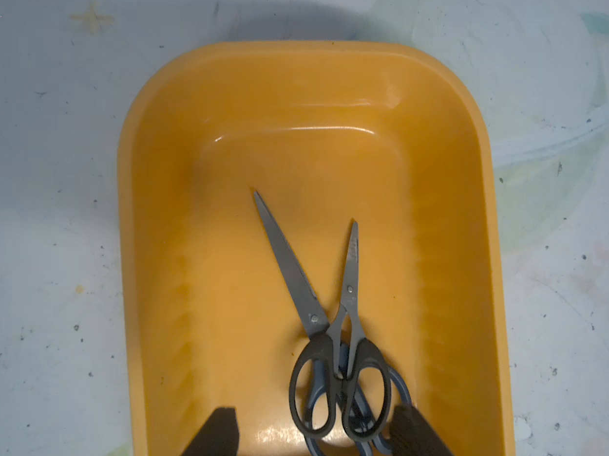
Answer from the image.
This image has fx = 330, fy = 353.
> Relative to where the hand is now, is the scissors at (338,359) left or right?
right
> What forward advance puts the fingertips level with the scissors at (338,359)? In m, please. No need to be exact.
0.07
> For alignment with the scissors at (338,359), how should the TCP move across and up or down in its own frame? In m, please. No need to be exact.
0.01 to the right; 0.07 down
